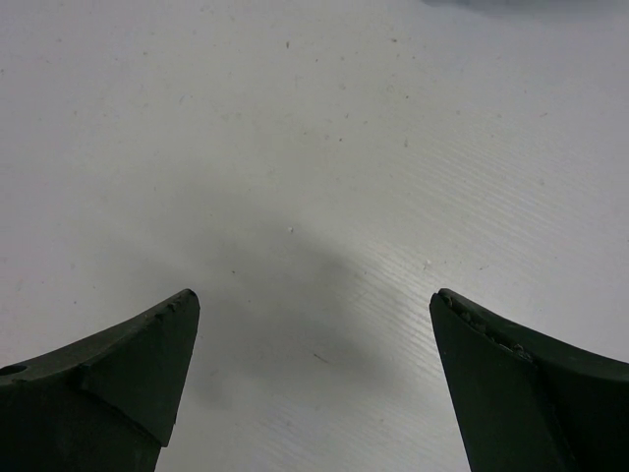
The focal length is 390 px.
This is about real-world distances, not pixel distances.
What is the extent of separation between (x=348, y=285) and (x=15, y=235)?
22.6 centimetres

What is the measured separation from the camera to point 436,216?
0.24 meters

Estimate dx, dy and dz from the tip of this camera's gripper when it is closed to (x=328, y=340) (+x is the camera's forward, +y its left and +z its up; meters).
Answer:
(0.090, -0.008, -0.040)

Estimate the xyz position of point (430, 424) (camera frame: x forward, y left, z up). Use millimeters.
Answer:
(230, -67, -111)

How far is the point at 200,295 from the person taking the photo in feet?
0.81

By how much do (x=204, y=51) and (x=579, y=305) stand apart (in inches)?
11.65

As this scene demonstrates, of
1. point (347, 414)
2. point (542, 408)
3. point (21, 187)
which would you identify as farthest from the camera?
point (21, 187)

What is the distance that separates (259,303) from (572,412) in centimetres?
19.5

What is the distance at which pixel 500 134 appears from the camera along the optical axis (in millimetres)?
250

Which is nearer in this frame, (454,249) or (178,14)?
(454,249)

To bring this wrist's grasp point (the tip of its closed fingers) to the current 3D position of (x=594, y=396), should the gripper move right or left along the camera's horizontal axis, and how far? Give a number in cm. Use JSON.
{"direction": "right", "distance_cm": 4.7}

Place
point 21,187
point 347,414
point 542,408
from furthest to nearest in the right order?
point 21,187 > point 347,414 > point 542,408

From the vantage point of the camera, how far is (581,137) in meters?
0.25

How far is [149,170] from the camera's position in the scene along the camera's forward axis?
0.26 m

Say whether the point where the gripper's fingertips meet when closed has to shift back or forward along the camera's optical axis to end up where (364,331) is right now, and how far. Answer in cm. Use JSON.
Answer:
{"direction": "forward", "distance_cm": 9.0}

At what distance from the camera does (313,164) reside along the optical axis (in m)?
0.25

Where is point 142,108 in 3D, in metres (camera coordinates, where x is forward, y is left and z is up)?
(0.264, 0.122, 0.090)

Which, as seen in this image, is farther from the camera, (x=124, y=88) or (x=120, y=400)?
(x=124, y=88)

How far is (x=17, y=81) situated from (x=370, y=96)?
0.25 m

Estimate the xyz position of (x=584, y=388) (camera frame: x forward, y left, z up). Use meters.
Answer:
(0.064, -0.045, -0.025)

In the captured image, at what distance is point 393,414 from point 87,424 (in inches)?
7.55

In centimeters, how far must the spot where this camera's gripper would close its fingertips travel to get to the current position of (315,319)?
9.6

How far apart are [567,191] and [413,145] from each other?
0.10 metres

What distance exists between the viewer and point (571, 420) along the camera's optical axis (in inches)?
2.66

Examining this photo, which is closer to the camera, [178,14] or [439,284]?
[439,284]

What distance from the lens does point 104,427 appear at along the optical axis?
0.08m

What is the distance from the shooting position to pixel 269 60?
26.4cm
